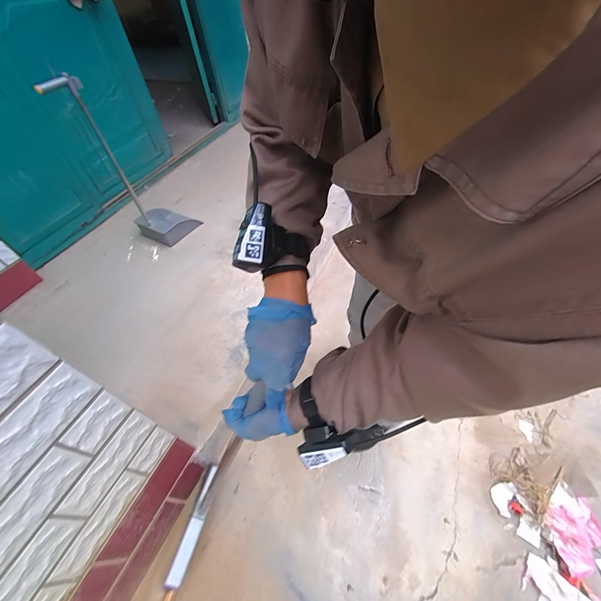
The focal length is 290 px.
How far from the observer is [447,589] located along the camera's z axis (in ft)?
2.621

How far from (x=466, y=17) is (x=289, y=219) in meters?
0.237

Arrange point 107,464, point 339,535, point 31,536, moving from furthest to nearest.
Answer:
point 339,535 → point 107,464 → point 31,536

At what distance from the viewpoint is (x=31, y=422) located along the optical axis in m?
0.434

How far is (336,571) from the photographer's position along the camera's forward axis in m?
0.831

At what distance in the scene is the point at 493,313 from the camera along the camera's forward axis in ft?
0.596

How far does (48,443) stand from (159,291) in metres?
1.016

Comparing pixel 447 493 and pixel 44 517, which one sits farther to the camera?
pixel 447 493

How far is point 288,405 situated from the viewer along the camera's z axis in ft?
1.246

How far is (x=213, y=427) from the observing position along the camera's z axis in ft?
3.174

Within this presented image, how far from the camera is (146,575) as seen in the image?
0.844m

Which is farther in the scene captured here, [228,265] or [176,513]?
[228,265]

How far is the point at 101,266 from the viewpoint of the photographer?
1.582m

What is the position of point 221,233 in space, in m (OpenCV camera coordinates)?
(-0.459, -0.392, 1.678)

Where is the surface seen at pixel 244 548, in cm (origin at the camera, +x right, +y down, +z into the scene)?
(-16.9, 74.8, 86.6)

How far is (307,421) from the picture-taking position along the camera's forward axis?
0.358 meters

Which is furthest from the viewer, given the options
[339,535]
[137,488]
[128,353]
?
[128,353]

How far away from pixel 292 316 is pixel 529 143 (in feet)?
0.751

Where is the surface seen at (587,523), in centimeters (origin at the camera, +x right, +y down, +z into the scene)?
(87.0, 67.6, 87.2)

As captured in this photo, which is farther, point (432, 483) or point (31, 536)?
point (432, 483)

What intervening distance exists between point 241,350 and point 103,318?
708 mm

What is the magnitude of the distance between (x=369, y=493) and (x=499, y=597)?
0.397 metres

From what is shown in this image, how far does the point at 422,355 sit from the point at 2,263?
1855 millimetres
